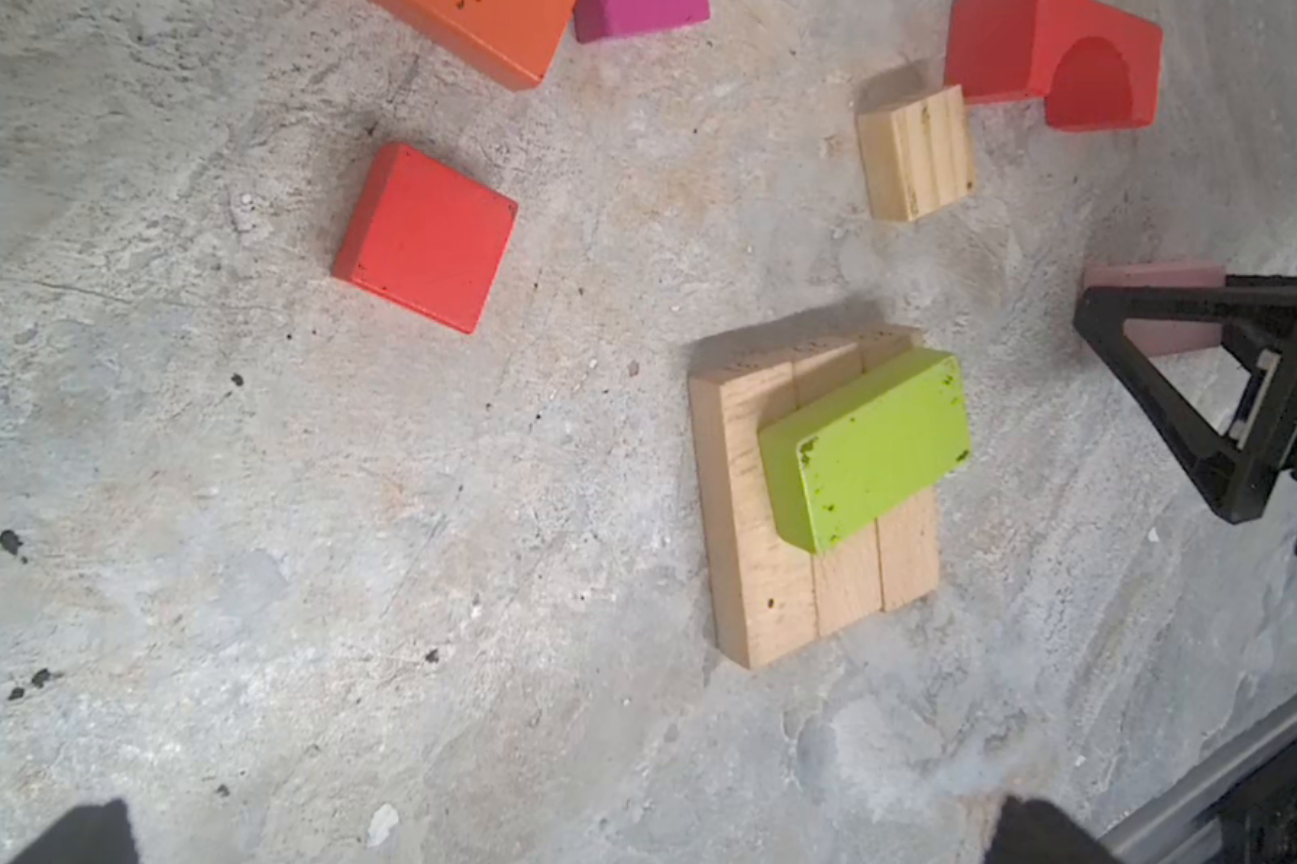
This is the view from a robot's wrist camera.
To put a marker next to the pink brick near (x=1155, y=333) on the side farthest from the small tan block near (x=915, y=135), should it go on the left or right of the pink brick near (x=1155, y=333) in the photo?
right

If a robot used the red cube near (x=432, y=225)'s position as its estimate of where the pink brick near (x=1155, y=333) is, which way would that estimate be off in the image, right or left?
left

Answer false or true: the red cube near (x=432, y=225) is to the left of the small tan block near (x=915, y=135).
true

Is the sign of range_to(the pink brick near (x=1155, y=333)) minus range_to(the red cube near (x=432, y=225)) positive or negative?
positive

